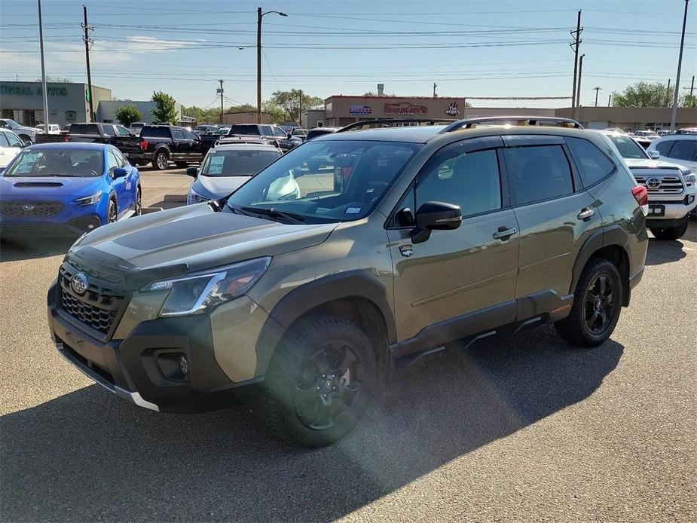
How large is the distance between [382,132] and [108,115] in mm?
74924

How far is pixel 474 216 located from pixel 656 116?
79.3 m

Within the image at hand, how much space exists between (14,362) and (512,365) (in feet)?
12.5

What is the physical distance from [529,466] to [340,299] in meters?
1.36

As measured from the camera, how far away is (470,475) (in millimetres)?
3174

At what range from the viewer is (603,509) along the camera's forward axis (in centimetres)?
289

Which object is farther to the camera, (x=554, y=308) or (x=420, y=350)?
(x=554, y=308)

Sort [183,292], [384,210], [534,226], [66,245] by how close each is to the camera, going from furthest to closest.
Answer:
[66,245], [534,226], [384,210], [183,292]

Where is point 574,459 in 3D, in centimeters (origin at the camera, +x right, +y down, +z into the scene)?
(125, 109, 333)

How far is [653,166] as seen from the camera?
10.8m

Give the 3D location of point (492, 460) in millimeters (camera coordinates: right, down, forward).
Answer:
(792, 1097, 3316)

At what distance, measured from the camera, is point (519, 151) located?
14.5 feet

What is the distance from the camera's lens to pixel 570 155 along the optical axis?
4809 mm

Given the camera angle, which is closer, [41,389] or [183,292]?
[183,292]

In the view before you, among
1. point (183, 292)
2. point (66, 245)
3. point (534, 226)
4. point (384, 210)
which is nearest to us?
point (183, 292)

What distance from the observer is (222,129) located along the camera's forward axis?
1416 inches

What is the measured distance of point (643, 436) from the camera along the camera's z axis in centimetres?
361

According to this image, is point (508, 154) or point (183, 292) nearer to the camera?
point (183, 292)

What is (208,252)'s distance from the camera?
3.11 metres

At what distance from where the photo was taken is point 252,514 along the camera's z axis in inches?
111

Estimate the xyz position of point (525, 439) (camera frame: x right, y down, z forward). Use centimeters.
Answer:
(104, 105, 354)

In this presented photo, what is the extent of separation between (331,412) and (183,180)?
17.9 metres

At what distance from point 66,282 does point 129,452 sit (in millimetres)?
1034
